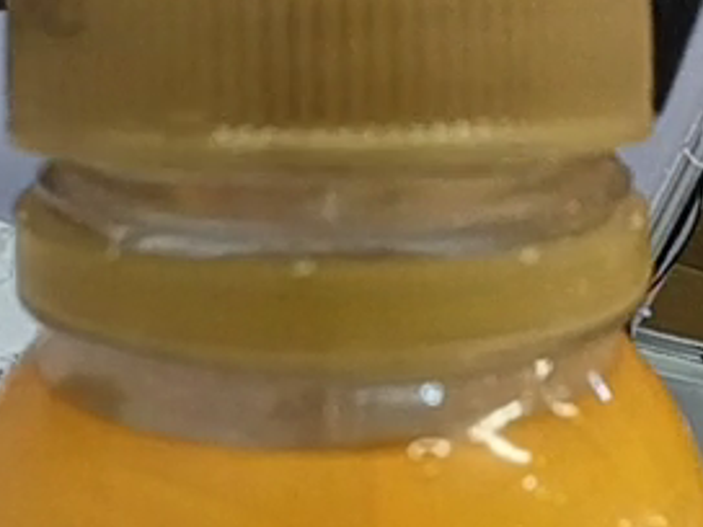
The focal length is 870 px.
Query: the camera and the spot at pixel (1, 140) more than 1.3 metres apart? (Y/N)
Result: N
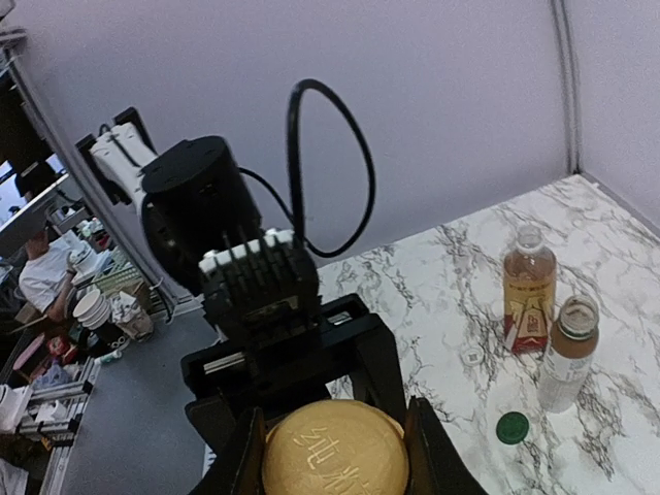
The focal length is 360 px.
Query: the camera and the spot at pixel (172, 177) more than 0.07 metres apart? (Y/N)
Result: Y
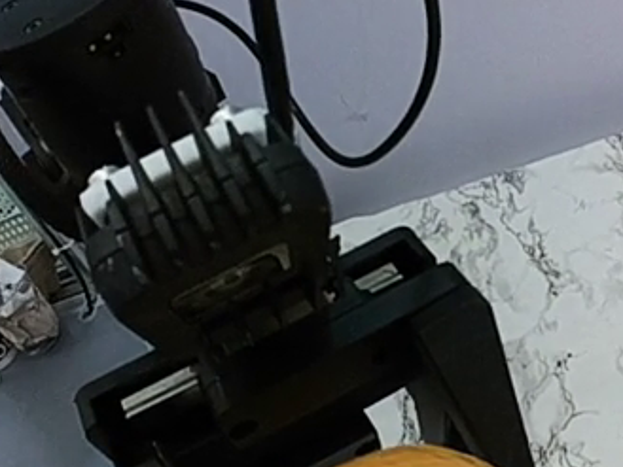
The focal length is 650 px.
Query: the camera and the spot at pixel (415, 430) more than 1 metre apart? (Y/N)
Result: N
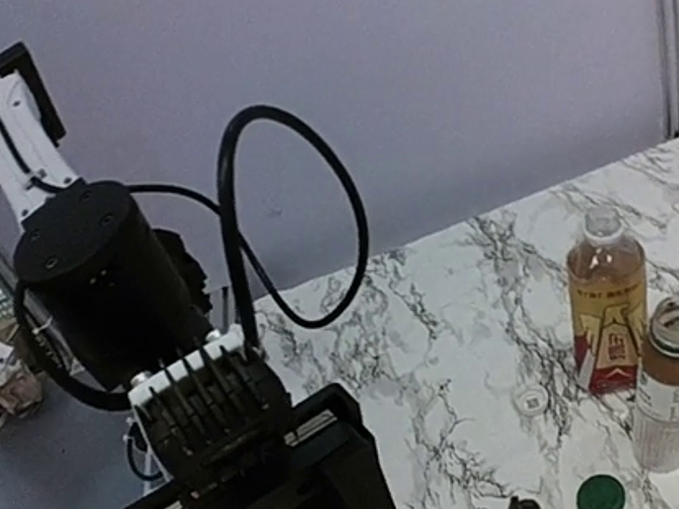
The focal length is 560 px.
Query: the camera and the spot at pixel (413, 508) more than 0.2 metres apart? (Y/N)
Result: Y
